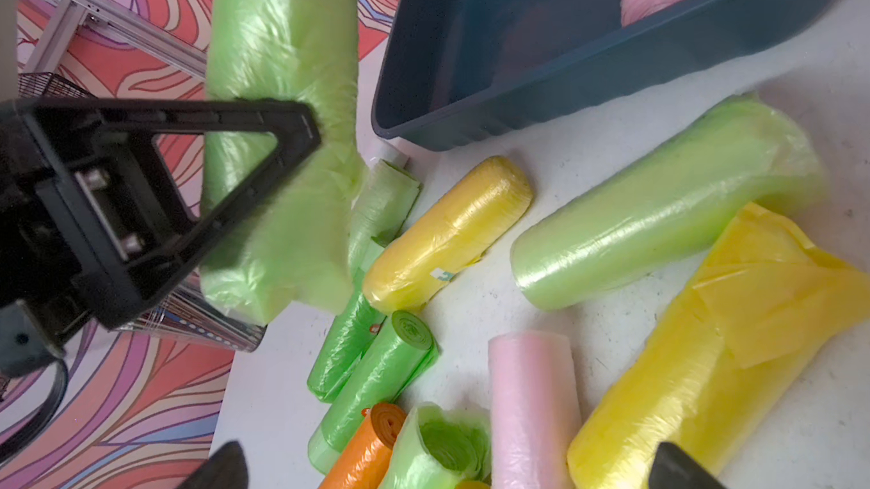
Looking through the wrist camera, the vertical separation between the gripper's forward line and the light green roll at (283,48) is 70 mm up.
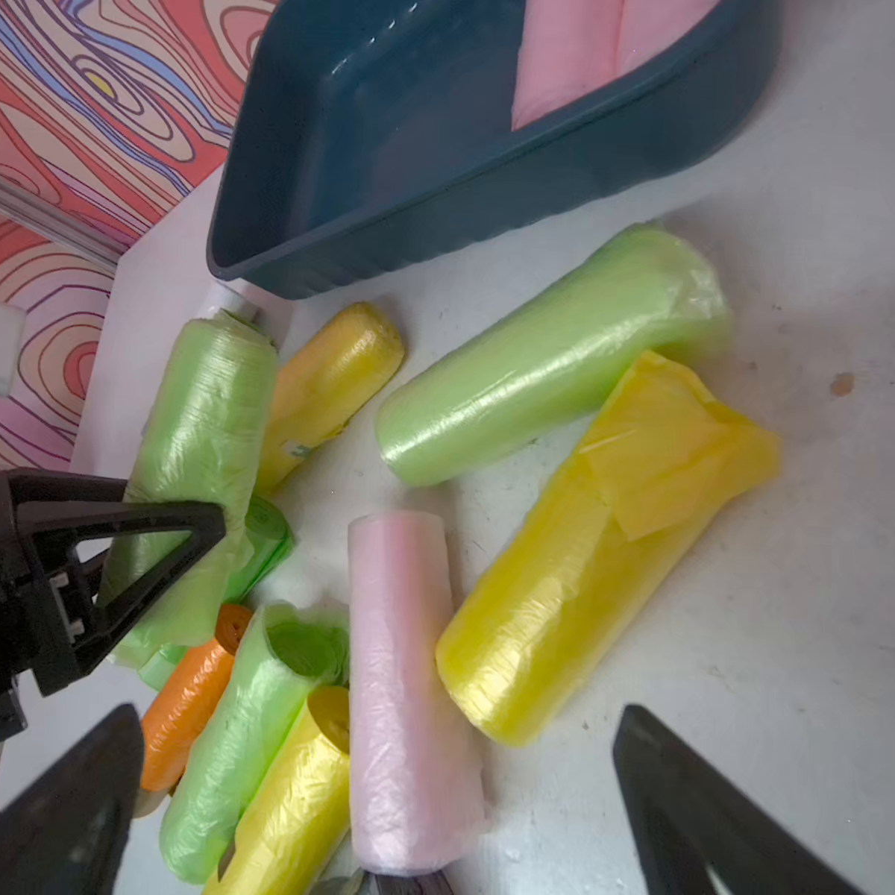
Looking through the wrist camera, the vertical separation between the gripper's forward line and the pink roll at (419,809) is 121 mm down.
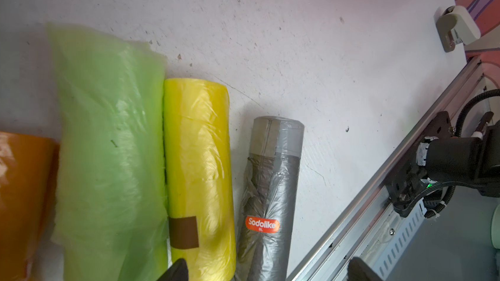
Looking through the wrist camera, the vertical separation between the gripper's forward line and the yellow roll at (197,99) is 63 mm up.
